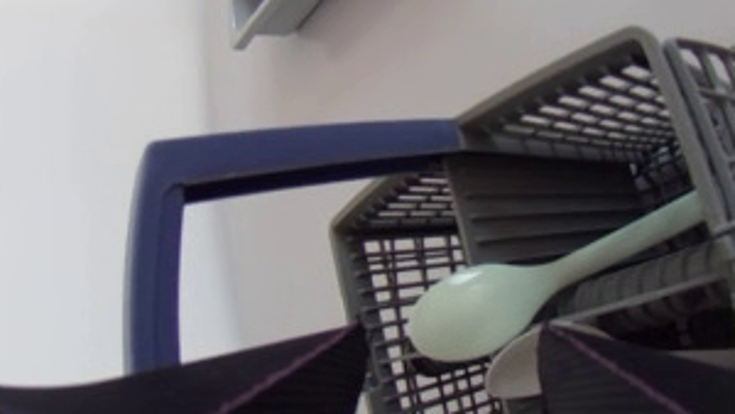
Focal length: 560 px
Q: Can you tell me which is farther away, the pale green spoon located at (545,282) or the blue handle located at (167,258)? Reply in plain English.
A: Probably the pale green spoon.
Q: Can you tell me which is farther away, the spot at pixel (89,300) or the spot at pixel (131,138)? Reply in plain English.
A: Probably the spot at pixel (131,138).
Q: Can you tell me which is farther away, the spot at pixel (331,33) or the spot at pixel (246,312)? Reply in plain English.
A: Probably the spot at pixel (246,312).
